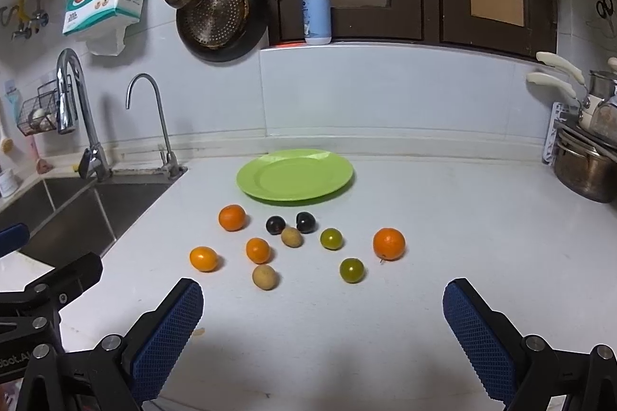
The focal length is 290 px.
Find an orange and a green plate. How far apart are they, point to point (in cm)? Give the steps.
Orange: at (388, 240), depth ≈ 33.6 cm
Green plate: at (290, 173), depth ≈ 56.7 cm
Gap in the image plane ≈ 16.8 cm
Depth gap = 56.7 − 33.6 = 23.1 cm
Distance = √(gap in the image plane² + depth gap²) = √(16.8² + 23.1²) = 28.6 cm
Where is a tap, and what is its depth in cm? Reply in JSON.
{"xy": [93, 161], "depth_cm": 60.8}
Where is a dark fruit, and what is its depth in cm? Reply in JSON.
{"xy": [275, 225], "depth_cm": 39.7}
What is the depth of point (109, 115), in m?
0.668
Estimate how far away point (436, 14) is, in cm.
54.7
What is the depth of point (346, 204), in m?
0.470
